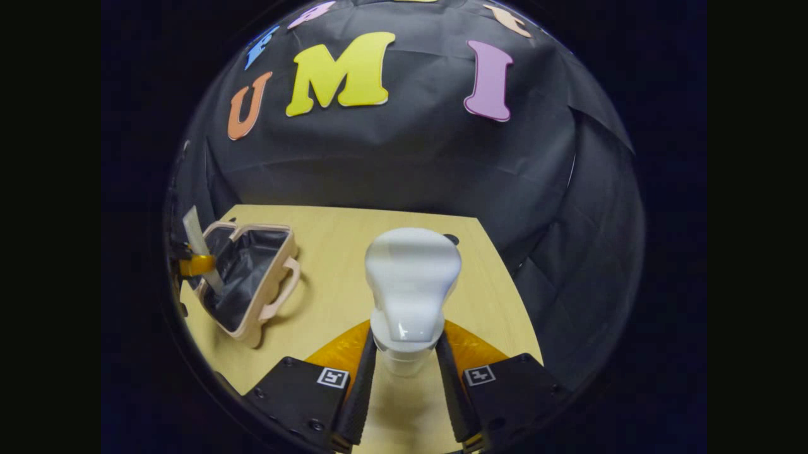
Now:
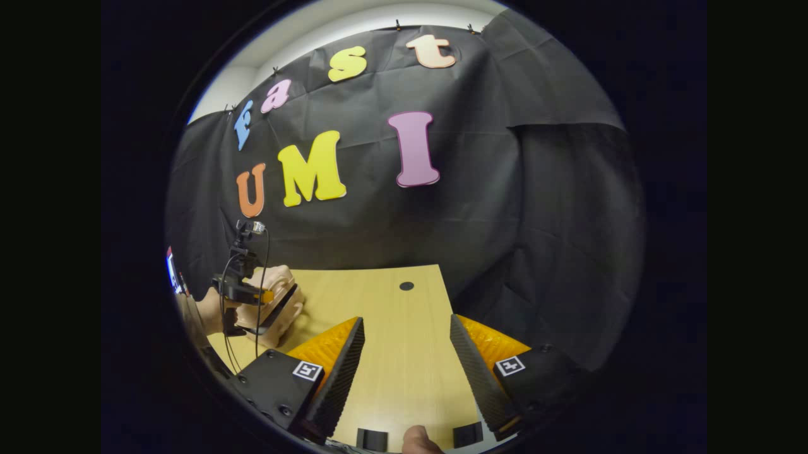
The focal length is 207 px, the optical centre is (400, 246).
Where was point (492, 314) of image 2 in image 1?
hidden
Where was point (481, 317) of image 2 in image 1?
hidden
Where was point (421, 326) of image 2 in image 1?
[479, 285]
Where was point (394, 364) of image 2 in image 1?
hidden
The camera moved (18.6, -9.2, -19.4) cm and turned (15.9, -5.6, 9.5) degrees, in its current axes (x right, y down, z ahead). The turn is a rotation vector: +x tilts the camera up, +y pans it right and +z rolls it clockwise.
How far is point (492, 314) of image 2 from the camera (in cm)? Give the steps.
Same point in image 1: hidden, so can't triangulate
Depth ≈ 104.7 cm
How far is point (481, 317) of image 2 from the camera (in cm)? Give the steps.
Same point in image 1: hidden, so can't triangulate
Depth ≈ 105.3 cm
